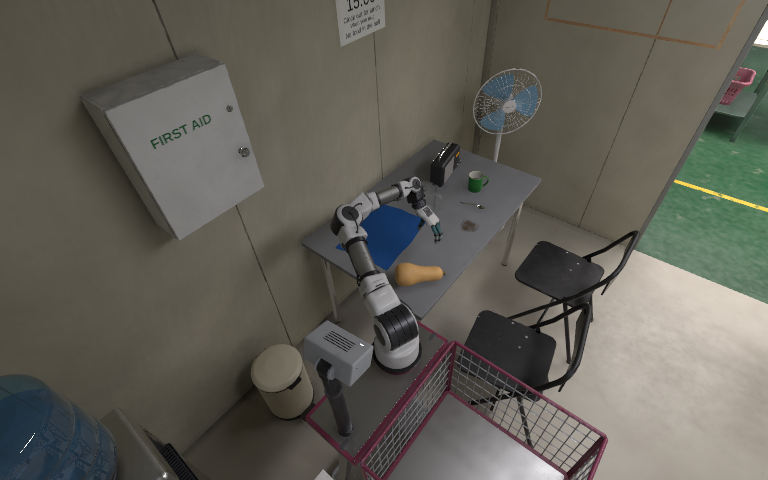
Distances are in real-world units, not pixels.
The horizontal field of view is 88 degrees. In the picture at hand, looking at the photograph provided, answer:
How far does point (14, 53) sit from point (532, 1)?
8.033ft

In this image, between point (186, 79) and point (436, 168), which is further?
point (436, 168)

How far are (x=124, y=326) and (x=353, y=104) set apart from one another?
52.60 inches

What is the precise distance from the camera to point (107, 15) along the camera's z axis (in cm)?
103.8

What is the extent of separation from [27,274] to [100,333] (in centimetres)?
34.3

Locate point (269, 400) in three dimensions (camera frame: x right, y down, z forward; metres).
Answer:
(-0.562, 0.787, 1.962)

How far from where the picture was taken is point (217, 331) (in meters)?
1.85

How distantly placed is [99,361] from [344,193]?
128.7 cm

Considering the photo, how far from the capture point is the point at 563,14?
7.530 ft

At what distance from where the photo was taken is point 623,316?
2.48 meters

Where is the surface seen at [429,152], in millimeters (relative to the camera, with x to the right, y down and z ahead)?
(290, -559, 2553)

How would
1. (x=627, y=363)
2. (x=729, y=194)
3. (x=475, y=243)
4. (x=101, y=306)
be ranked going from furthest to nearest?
(x=729, y=194) > (x=627, y=363) > (x=475, y=243) > (x=101, y=306)

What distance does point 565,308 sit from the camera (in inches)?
80.61

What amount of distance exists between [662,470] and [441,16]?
2.52 metres

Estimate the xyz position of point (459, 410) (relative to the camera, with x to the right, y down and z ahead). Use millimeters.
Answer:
(305, 688, 1613)

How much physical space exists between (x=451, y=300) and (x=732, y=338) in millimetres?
1631

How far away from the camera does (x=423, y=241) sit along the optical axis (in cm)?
199.5

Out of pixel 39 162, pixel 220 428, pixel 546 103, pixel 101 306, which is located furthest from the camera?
pixel 546 103

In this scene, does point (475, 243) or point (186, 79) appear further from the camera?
point (475, 243)

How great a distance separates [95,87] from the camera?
108.5cm

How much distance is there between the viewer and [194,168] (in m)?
1.25

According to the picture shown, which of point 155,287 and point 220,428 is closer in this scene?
point 155,287

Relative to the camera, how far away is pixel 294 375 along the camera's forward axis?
6.262 feet
